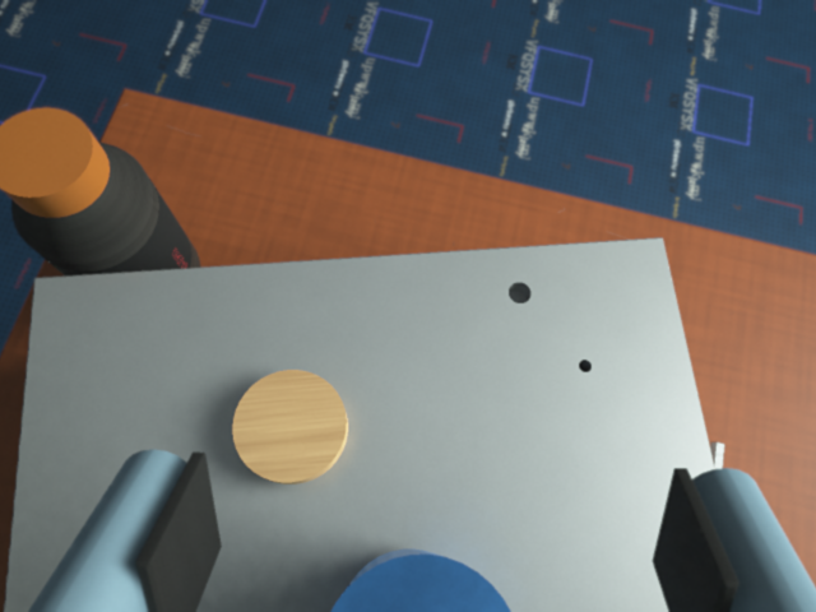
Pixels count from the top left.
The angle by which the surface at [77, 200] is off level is 90°.
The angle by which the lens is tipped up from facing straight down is 19°.
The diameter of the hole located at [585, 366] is 0.4cm.
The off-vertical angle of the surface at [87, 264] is 1°.
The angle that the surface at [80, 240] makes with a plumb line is 26°.
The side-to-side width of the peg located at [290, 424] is 3.2cm.
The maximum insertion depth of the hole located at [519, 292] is 0.7cm.
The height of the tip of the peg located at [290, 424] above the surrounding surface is 0.8cm.
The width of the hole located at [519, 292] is 0.7cm.
